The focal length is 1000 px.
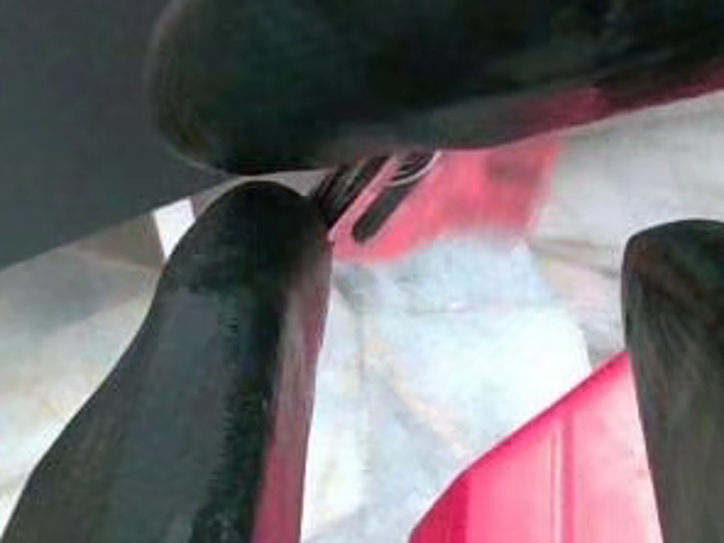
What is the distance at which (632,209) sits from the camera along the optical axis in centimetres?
111.6

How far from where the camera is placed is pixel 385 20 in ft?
0.227

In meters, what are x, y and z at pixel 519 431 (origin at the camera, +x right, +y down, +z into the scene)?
(0.069, 0.070, 0.440)

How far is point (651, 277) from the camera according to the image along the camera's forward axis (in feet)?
0.302

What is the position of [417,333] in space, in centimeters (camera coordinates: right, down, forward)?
(5.5, 6.3, 101.3)

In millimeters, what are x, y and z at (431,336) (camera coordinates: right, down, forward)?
(70, 65, 1010)

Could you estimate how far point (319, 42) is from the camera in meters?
0.073

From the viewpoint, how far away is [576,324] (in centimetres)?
101.8

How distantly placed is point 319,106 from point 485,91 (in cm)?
1.4

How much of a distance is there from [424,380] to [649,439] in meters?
0.882

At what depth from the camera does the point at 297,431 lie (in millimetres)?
79

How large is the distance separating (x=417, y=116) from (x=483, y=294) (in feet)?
3.199

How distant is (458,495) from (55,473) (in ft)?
1.230

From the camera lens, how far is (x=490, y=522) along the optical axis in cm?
41.1

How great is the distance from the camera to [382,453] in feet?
3.046

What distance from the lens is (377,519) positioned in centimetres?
88.6
